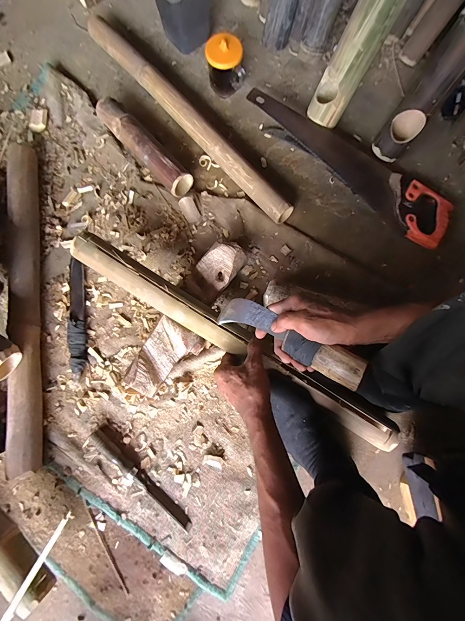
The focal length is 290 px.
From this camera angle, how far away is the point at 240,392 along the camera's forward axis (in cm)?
42.7

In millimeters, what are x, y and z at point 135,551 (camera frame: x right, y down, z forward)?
(-172, 427, 506)

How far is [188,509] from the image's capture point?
1.702ft

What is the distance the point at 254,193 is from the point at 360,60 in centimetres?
28.9

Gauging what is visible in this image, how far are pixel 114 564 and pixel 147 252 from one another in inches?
22.92

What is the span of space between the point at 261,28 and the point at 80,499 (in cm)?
110.1

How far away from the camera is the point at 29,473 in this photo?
19.25 inches

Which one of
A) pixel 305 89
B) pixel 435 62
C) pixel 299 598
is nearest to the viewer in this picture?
pixel 299 598

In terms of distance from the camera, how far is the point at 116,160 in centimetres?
64.1

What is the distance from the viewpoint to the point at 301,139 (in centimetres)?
60.6

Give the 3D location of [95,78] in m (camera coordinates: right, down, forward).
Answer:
(-0.330, -0.556, 0.687)

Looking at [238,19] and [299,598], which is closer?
[299,598]

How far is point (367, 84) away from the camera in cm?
68.4

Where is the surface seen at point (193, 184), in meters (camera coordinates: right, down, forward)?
(-0.086, -0.280, 0.637)

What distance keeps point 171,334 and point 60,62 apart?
72.3 cm

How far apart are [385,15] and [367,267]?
40.9 centimetres

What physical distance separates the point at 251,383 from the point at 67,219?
532mm

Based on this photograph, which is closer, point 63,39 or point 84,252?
point 84,252

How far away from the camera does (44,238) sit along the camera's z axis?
0.610 meters

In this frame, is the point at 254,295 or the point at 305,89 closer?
the point at 254,295

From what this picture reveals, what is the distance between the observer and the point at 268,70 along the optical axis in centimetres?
68.7

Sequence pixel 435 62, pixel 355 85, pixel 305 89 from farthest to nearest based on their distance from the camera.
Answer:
pixel 305 89, pixel 355 85, pixel 435 62

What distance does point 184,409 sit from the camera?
1.812ft
